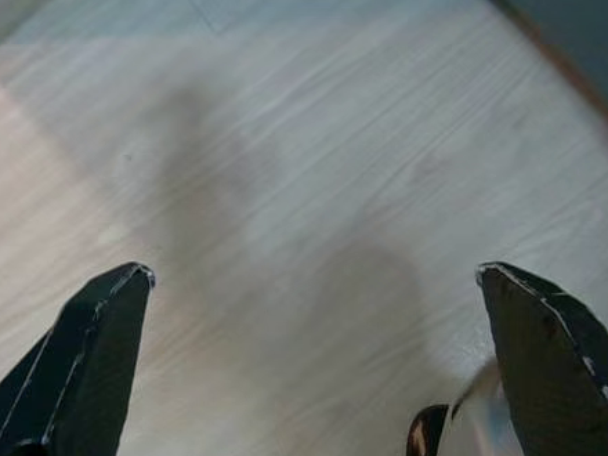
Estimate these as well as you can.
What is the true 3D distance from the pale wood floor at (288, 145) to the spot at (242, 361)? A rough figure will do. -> Close to 224 mm.
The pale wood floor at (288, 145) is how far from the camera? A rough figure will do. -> About 591 mm.
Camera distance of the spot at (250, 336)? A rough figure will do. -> Roughly 566 mm from the viewpoint.
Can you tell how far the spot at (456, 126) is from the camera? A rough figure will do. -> 579 mm, roughly.
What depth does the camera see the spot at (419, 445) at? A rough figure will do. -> The depth is 530 mm.
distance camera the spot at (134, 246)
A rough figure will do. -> 587 mm, roughly.
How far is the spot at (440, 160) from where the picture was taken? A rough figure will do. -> About 575 mm from the camera.
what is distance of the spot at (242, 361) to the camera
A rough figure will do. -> Maybe 563 mm.
